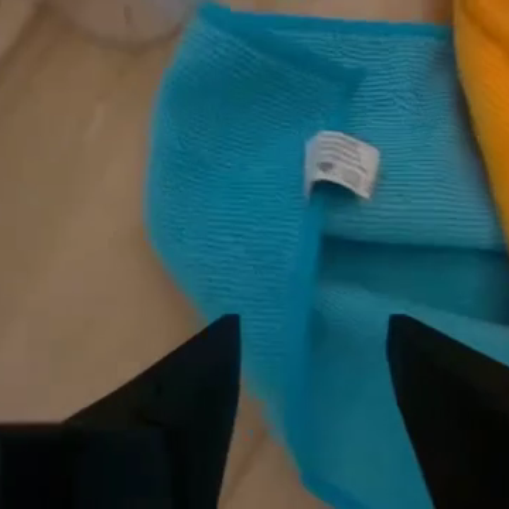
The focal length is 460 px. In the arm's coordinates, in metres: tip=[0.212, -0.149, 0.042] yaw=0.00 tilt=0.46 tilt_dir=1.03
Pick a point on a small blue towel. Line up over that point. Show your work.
Small blue towel: pixel (290, 225)
Spot straight below the gripper: (293, 327)
Gap right in the picture ≈ -0.001 m
Gap up in the picture ≈ 0.030 m
Picture right, in the arm's axes = (cos(yaw), sin(yaw)) = (cos(0.00), sin(0.00)) = (1.000, 0.000)
Picture up, in the arm's axes = (-sin(yaw), cos(yaw)) = (0.000, 1.000)
Move = gap right · picture right + gap up · picture up = -0.001 · (1.000, 0.000) + 0.030 · (0.000, 1.000) = (-0.001, 0.030) m
New position = tip + move = (0.212, -0.149) + (-0.001, 0.030) = (0.211, -0.119) m
Distance to move = √((-0.001)² + 0.030²) = 0.030 m
Lined up already (within 0.02 m)? 0.030 ≥ 0.02, so no
